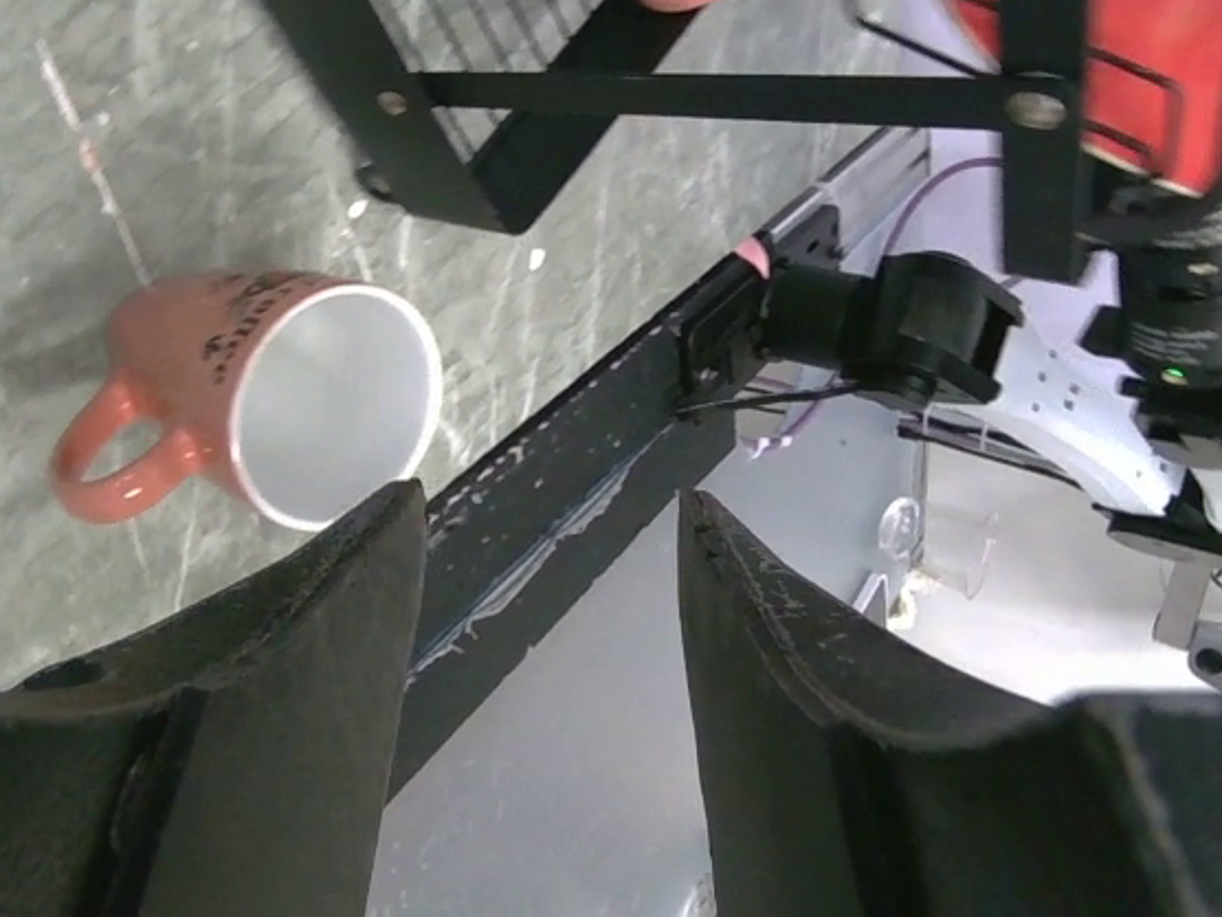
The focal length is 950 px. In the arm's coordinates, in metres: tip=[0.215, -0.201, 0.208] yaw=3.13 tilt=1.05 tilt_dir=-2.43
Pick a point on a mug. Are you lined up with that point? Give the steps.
Mug: at (297, 401)
Spot straight below the gripper: (8, 334)
Offset right in the image: about 0.072 m
Offset up in the image: about -0.030 m
Image right, in the arm's axes = (cos(yaw), sin(yaw)) = (cos(3.13), sin(3.13)) = (-1.000, 0.012)
Image up, in the arm's axes = (-sin(yaw), cos(yaw)) = (-0.012, -1.000)
Move = offset right * image right + offset up * image up = 0.072 * (-1.000, 0.012) + (-0.030) * (-0.012, -1.000) = (-0.072, 0.031) m
Target = tip + move = (0.215, -0.201) + (-0.072, 0.031) = (0.143, -0.170) m
Length of the move = sqrt((-0.072)^2 + 0.031^2) = 0.078 m
Lined up (within 0.02 m)? 0.078 >= 0.02, so no
